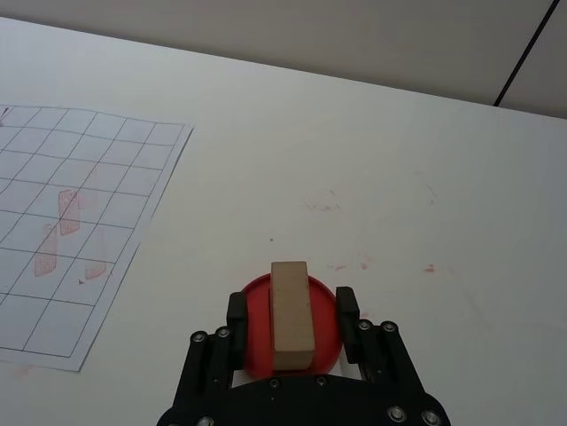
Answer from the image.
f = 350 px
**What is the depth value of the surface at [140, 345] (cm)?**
19.3 centimeters

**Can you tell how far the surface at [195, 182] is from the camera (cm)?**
26.6 centimeters

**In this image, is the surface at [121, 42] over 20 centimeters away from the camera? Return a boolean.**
True

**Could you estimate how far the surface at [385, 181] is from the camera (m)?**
0.280 meters

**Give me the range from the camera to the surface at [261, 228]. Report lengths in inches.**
9.7 inches

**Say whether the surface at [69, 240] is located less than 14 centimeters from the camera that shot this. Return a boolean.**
False

